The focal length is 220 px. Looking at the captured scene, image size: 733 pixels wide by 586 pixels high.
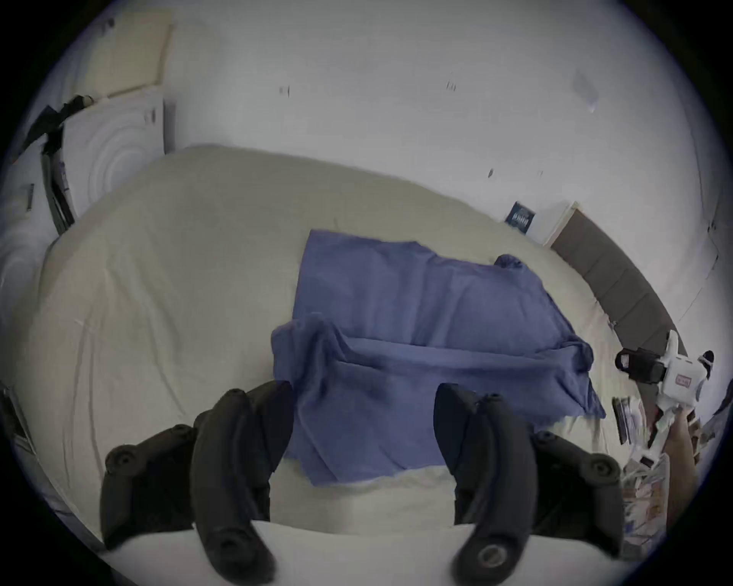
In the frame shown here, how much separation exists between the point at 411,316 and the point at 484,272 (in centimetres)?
24.0

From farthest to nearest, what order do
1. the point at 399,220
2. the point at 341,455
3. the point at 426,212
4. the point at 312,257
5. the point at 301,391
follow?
the point at 426,212 → the point at 399,220 → the point at 312,257 → the point at 301,391 → the point at 341,455

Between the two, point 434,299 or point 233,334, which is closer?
point 233,334

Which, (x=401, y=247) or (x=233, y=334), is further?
(x=401, y=247)

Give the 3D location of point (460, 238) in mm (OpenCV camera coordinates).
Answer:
(253, -150, 540)

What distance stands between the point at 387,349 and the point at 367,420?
0.261 ft

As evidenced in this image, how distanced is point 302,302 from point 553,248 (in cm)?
138.7

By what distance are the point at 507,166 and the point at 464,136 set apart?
0.27 m

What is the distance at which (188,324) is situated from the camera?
7.48 inches

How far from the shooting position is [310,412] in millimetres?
178

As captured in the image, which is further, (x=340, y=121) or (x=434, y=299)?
(x=340, y=121)

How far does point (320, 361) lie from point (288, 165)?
68.4 cm

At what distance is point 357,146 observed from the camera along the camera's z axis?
2.532 ft

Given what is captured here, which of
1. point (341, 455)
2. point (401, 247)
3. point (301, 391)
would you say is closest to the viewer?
point (341, 455)

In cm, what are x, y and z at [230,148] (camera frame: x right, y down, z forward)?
(-60.7, -65.0, 69.3)

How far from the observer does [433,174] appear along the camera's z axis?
0.84m

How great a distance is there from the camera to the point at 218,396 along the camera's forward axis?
0.518ft

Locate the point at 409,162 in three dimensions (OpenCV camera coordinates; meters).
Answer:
(0.182, -0.568, 0.815)

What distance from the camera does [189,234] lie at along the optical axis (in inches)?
10.84

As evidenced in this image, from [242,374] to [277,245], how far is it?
20.4cm

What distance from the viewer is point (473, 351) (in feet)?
0.90

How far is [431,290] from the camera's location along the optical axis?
0.33 meters

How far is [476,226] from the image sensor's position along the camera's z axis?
67.8 cm
